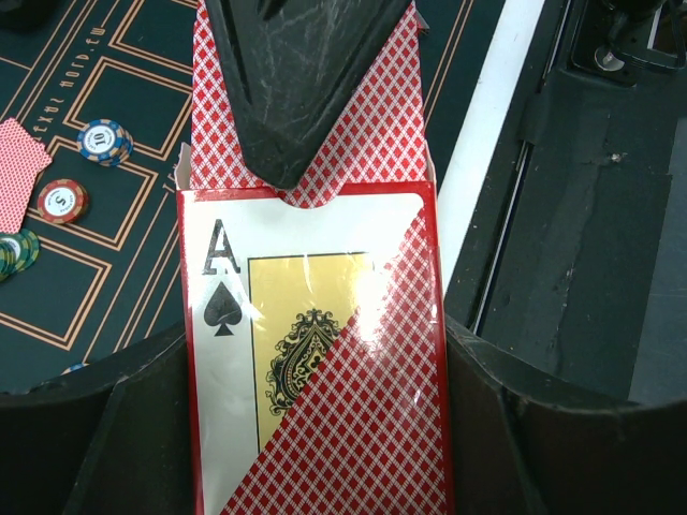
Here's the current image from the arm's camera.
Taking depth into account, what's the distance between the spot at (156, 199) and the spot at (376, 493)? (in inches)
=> 14 inches
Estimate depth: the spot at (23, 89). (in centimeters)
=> 40 centimeters
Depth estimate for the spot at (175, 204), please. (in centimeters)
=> 39 centimeters
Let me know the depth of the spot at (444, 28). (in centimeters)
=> 43 centimeters
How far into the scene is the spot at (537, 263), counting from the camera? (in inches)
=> 15 inches
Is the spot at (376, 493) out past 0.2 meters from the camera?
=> no
